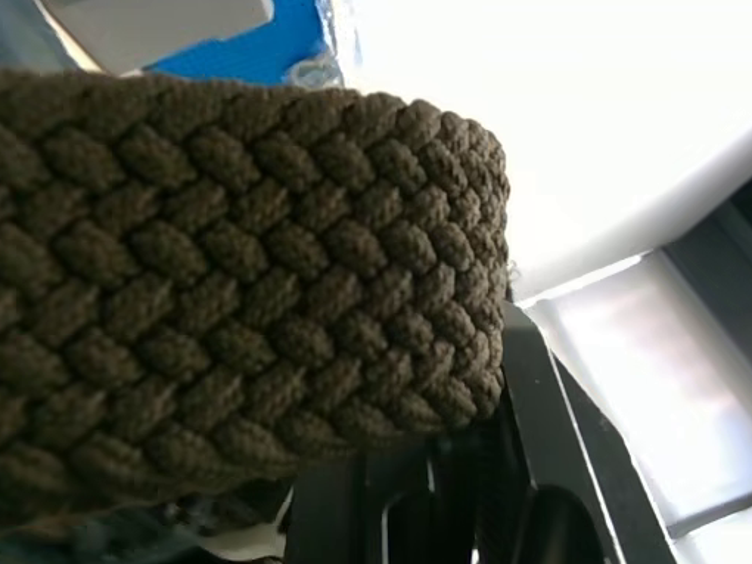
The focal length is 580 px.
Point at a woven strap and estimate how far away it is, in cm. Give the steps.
Location: (208, 287)
Edge pixels: (215, 83), (215, 492)
Size in pixels = 492 − 83 = 409 px
True size ≈ 4.1 cm
Depth = focal length × true size / size in pixels = 580 × 4.1 / 409 = 5.8 cm
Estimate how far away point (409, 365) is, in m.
0.060
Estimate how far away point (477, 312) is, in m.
0.064
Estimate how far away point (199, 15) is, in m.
0.497
